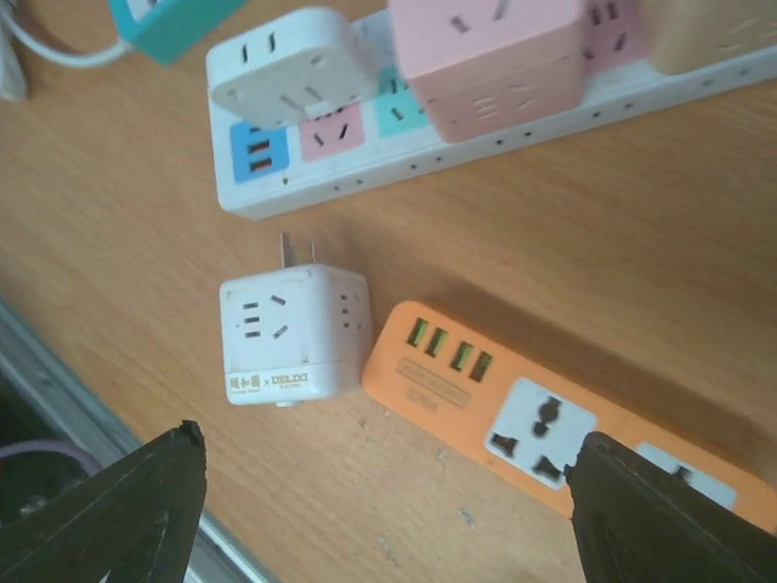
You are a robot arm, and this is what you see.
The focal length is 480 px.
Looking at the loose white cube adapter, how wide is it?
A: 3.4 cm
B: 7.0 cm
B
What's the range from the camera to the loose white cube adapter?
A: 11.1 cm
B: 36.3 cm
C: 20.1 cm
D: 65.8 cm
C
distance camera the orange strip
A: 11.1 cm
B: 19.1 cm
B
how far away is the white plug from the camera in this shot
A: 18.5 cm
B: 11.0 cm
A
